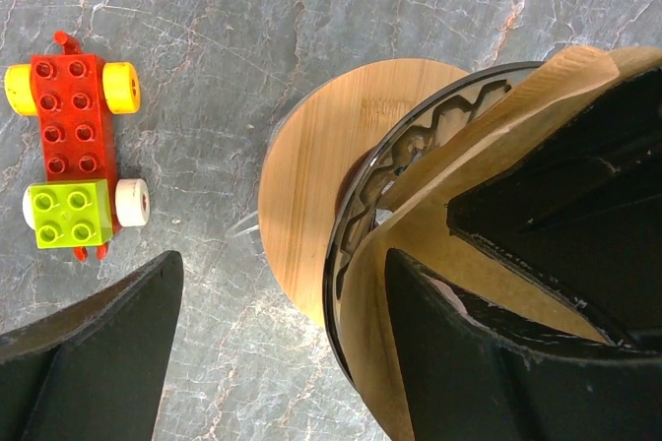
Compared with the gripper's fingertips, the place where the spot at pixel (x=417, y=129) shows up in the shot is higher.
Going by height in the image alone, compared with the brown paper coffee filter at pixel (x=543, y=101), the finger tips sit lower.
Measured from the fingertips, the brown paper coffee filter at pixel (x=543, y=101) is 9.1 cm away.
